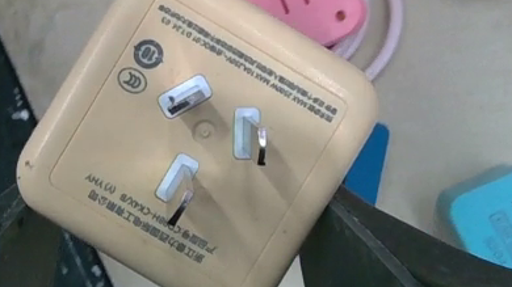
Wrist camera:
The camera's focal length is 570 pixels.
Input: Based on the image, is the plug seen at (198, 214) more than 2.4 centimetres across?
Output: yes
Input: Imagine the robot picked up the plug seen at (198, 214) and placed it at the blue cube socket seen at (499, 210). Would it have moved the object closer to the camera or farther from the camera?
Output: farther
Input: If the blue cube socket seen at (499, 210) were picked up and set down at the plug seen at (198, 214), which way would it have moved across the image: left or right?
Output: left
